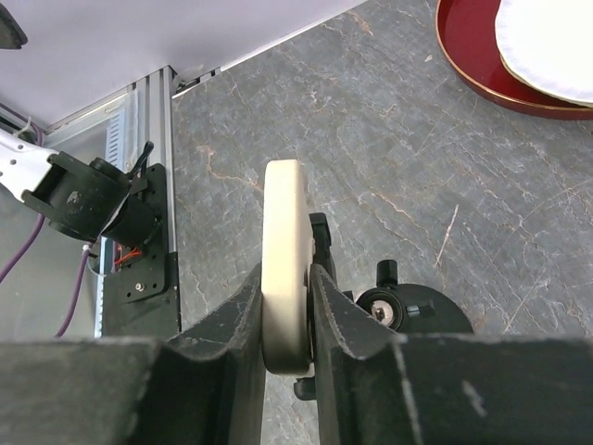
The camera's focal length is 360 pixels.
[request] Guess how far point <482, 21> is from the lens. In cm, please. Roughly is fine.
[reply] Approximately 43 cm.
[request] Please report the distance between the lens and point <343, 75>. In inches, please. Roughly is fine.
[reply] Approximately 19 in.
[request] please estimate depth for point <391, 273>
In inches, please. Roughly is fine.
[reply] Approximately 12 in.
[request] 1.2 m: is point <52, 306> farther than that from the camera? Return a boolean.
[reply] False
